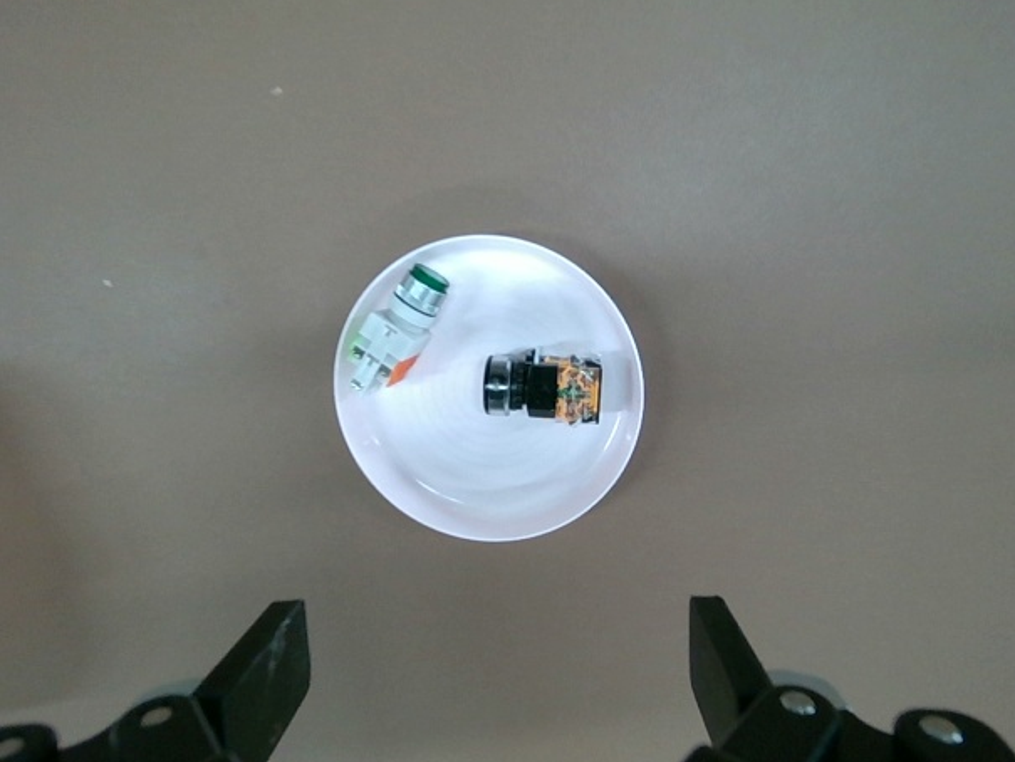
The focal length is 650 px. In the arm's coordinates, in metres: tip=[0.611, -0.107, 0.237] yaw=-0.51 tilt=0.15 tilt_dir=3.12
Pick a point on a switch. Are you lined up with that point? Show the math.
Switch: pixel (541, 388)
Where the gripper would land: (567, 410)
Error right in the picture ≈ -0.015 m
Error up in the picture ≈ 0.012 m
Picture right, in the arm's axes = (cos(yaw), sin(yaw)) = (cos(-0.51), sin(-0.51)) = (0.873, -0.488)
Picture up, in the arm's axes = (-sin(yaw), cos(yaw)) = (0.488, 0.873)
Move = error right × picture right + error up × picture up = -0.015 × (0.873, -0.488) + 0.012 × (0.488, 0.873) = (-0.007, 0.018) m
New position = tip + move = (0.611, -0.107) + (-0.007, 0.018) = (0.604, -0.089) m
Distance to move = √((-0.007)² + 0.018²) = 0.019 m
Lined up (within 0.02 m)? 0.019 < 0.02, so yes
